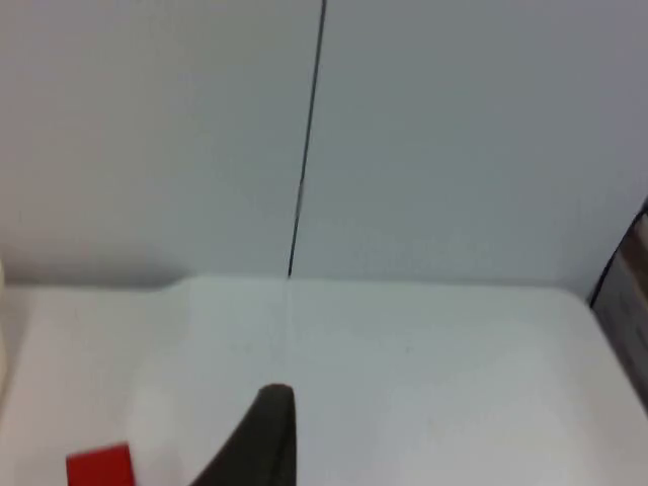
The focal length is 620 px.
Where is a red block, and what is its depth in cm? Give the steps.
Location: (99, 468)
Opposite edges: (66, 464), (132, 464)
Apparent span = 132 - 66 = 66 px
Physical span ≈ 5.0 cm
Depth = focal length · physical span / apparent span = 620 · 5.0 / 66 = 47.0 cm
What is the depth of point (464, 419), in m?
0.621
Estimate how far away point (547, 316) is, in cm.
75.7
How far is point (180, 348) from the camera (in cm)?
64.2
